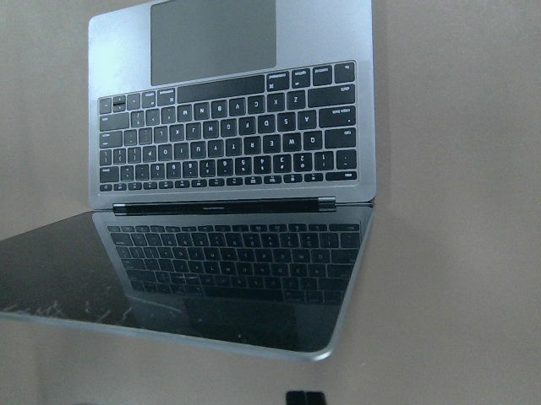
From the camera's point of view, which is nearer: the spot at pixel <500, 305> or the spot at pixel <86, 111>?
=> the spot at pixel <500, 305>
distance from camera to the spot at pixel <14, 33>? A rough figure will do.
=> 0.48 m
What's the length of the vector from the spot at pixel <86, 111> to the spot at pixel <133, 120>? A rough figure will do.
=> 0.07 m
Give me the range from the camera to the spot at pixel <510, 312>. A rough figure will do.
=> 0.29 m
How far back from the lens is the spot at pixel <341, 190>? A rough figure will do.
=> 0.33 m
Not the pixel distance, the real one: how far is the spot at pixel <510, 312> from the spot at pixel <14, 33>? A rough figure will do.
=> 0.61 m
Could you check which is nearer to the camera, the spot at pixel <326, 148> or the spot at pixel <133, 120>?
=> the spot at pixel <326, 148>
